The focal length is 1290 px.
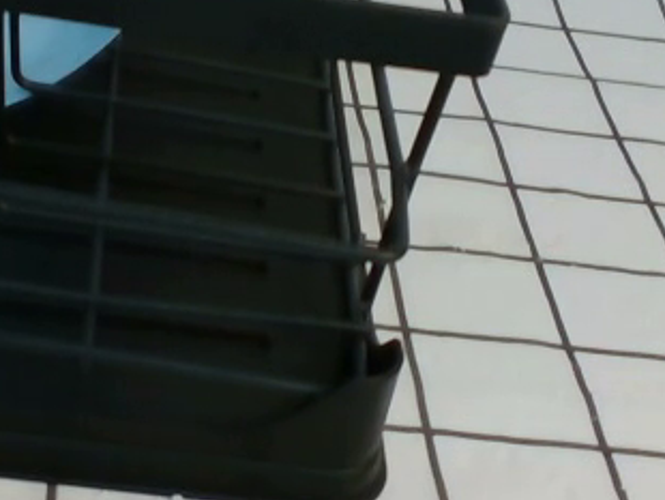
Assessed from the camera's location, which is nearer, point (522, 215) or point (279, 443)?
point (279, 443)

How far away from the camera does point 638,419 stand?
39.7 centimetres

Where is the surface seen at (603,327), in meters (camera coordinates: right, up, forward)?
(0.085, -0.025, 0.425)

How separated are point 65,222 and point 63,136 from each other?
1.74 inches

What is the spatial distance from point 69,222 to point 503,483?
14.5 centimetres

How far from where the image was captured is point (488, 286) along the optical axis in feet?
1.397

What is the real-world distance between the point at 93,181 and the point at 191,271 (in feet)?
0.161

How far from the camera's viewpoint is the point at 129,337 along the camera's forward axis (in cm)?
35.2

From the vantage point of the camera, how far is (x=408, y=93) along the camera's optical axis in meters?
0.495

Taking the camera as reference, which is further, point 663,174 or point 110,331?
point 663,174

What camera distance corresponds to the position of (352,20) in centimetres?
25.4

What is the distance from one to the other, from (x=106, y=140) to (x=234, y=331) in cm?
8.7

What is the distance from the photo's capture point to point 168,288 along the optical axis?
0.370 meters

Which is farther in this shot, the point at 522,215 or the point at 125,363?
the point at 522,215

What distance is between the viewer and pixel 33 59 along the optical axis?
1.254 ft

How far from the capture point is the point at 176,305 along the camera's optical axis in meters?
0.358

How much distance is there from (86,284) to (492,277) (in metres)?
0.138

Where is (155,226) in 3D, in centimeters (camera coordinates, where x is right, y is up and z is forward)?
(-4.2, 0.6, 30.7)

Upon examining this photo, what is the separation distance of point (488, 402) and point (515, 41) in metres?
0.208

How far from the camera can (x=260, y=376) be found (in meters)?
0.343

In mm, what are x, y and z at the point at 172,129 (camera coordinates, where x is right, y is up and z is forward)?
(-53, 40, 428)
